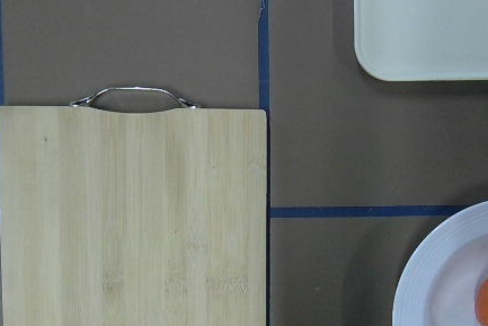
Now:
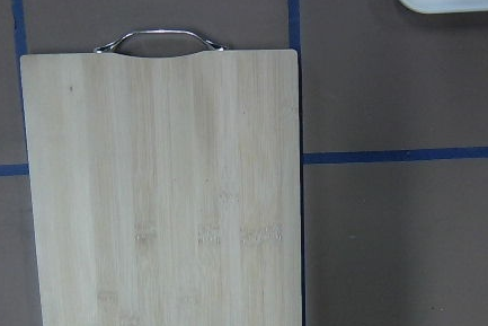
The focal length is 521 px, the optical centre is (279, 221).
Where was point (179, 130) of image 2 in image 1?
[150, 182]
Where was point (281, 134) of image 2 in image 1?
[249, 189]
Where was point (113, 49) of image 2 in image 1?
[88, 103]
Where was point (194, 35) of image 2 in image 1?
[167, 93]
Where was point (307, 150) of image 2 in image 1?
[273, 204]
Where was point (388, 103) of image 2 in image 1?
[352, 162]
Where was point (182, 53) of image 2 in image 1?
[155, 109]
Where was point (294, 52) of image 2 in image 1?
[263, 112]
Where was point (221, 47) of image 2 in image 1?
[193, 106]
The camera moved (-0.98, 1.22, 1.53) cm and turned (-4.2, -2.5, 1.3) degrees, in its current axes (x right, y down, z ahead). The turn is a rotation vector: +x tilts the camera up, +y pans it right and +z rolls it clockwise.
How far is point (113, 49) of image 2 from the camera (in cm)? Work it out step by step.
Same point in image 1: (88, 103)
Lens distortion: small
With the camera's turn undone = (88, 103) rotated by (4.2, 2.5, -1.3) degrees = (107, 68)
Shift in y = 68 − 49 = 19 px
Pixels from centre = 68 − 221 = -153 px
Depth = (focal length × move down − pixels from centre × move ahead) ÷ shift = (521 × 1.22 − (-153) × 1.53) ÷ 19 = (635.62 − (-234.09)) ÷ 19 = 869.71 ÷ 19 = 45.8 cm
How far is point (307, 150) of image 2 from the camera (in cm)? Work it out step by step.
Same point in image 1: (273, 204)
Lens distortion: small
With the camera's turn undone = (273, 204) rotated by (4.2, 2.5, -1.3) degrees = (295, 165)
Shift in y = 165 − 150 = 15 px
Pixels from centre = 165 − 221 = -56 px
Depth = (focal length × move down − pixels from centre × move ahead) ÷ shift = (521 × 1.22 − (-56) × 1.53) ÷ 15 = (635.62 − (-85.68)) ÷ 15 = 721.3 ÷ 15 = 48.1 cm
